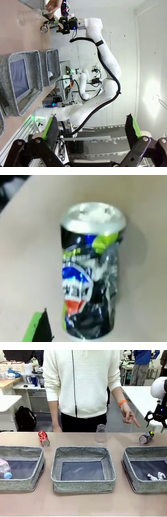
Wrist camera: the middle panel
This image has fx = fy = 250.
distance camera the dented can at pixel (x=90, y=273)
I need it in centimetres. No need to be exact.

Approximately 19 centimetres.

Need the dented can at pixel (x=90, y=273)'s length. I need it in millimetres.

Best guess, 121 millimetres.

